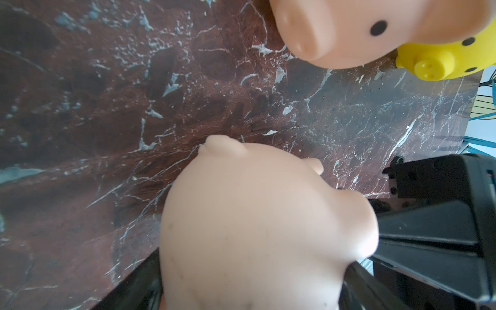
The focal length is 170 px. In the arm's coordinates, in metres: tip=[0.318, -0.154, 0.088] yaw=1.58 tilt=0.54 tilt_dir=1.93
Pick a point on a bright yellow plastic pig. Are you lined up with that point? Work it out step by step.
Bright yellow plastic pig: pixel (443, 61)
Going straight down, the gripper lands at: (208, 193)
Offset right in the picture ≈ 0.230 m
Offset up in the picture ≈ 0.109 m
Picture right, in the arm's axes = (cos(yaw), sin(yaw)) = (cos(1.58), sin(1.58)) = (-0.009, 1.000)
Picture up, in the arm's axes = (-sin(yaw), cos(yaw)) = (-1.000, -0.009)
Move = offset right × picture right + offset up × picture up = 0.230 × (-0.009, 1.000) + 0.109 × (-1.000, -0.009) = (-0.111, 0.229) m
New position = tip + move = (0.318, -0.154) + (-0.111, 0.229) = (0.207, 0.075) m
Distance to move = √((-0.111)² + 0.229²) = 0.254 m
Lined up (within 0.02 m)? 0.254 ≥ 0.02, so no
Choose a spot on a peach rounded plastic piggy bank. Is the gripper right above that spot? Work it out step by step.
Peach rounded plastic piggy bank: pixel (336, 33)
Going straight down, the gripper lands at: (208, 193)
Offset right in the picture ≈ 0.055 m
Offset up in the picture ≈ 0.106 m
Picture right, in the arm's axes = (cos(yaw), sin(yaw)) = (cos(1.58), sin(1.58)) = (-0.009, 1.000)
Picture up, in the arm's axes = (-sin(yaw), cos(yaw)) = (-1.000, -0.009)
Move = offset right × picture right + offset up × picture up = 0.055 × (-0.009, 1.000) + 0.106 × (-1.000, -0.009) = (-0.106, 0.054) m
New position = tip + move = (0.318, -0.154) + (-0.106, 0.054) = (0.212, -0.100) m
Distance to move = √((-0.106)² + 0.054²) = 0.119 m
Lined up (within 0.02 m)? 0.119 ≥ 0.02, so no
